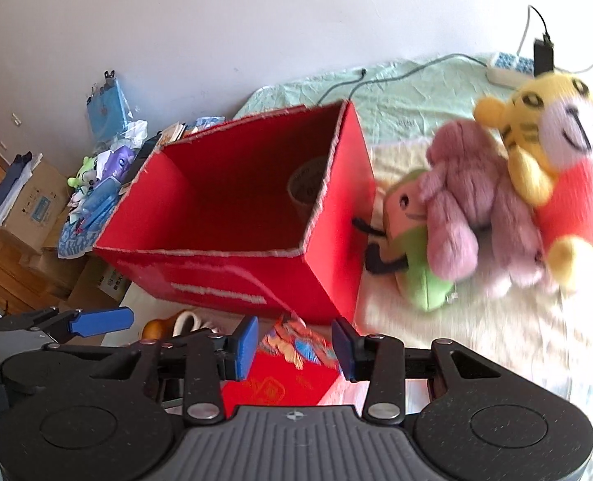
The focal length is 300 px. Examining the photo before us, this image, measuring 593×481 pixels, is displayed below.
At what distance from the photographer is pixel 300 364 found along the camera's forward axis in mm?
240

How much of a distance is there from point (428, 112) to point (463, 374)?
0.47 meters

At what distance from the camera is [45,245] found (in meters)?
0.95

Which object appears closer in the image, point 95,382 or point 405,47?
point 95,382

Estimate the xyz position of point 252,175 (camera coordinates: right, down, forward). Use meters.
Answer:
(-0.063, -0.094, 0.431)

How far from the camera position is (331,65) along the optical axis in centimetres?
64.5

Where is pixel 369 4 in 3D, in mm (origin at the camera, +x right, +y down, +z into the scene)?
(151, -496, 490)

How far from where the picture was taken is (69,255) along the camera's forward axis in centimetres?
76.2

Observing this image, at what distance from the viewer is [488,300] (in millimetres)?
246

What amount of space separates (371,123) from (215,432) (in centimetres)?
50.6

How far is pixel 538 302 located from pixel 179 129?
83.8 cm

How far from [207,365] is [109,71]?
1.11 meters

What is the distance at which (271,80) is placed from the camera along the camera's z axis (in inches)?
28.66

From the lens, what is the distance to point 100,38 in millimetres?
671

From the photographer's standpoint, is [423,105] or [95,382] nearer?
[95,382]

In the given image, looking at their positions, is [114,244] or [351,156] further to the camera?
[114,244]

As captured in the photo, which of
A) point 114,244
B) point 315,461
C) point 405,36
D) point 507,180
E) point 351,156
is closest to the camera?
point 315,461

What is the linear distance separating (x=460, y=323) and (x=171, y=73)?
3.057ft

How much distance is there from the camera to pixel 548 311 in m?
0.21

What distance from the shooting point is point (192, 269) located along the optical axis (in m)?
0.26

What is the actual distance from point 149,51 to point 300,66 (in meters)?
0.46

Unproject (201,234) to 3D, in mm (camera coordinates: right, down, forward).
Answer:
(-149, -10, 466)

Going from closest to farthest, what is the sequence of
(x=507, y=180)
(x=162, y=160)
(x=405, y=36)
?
(x=507, y=180) → (x=162, y=160) → (x=405, y=36)
